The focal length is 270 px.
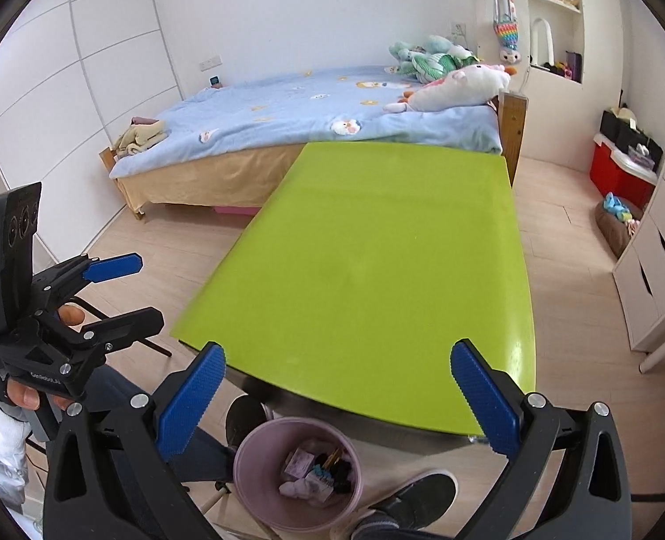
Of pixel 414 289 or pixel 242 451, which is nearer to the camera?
pixel 414 289

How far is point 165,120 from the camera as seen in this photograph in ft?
3.752

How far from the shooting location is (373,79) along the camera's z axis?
115.1 cm

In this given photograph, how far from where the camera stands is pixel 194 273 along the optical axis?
995 mm

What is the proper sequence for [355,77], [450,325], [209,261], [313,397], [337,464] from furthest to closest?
[355,77], [209,261], [337,464], [450,325], [313,397]

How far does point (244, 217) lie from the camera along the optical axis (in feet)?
3.874

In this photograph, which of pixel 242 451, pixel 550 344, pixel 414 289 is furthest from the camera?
pixel 550 344

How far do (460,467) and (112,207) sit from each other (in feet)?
7.966

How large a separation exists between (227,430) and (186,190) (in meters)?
0.960

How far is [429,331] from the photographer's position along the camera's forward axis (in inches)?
10.90

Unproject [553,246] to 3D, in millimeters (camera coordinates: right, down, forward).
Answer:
(841, -88, 778)

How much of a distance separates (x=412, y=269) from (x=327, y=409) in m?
0.198

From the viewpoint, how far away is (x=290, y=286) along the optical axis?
13.78 inches

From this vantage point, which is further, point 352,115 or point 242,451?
point 352,115

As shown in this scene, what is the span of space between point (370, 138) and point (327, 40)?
1.338 meters

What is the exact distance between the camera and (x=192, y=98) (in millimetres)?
1459

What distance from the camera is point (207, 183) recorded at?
3.087ft

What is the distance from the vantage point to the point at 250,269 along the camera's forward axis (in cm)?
38.4

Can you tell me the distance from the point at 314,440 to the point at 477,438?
40.3 centimetres

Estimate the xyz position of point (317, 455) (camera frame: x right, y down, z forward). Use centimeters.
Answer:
(-3.3, 39.5, 48.0)

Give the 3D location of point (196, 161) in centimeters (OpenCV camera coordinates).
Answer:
(-51.7, -40.7, 87.6)

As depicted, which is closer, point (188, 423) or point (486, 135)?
point (188, 423)

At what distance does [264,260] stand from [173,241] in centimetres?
105.6
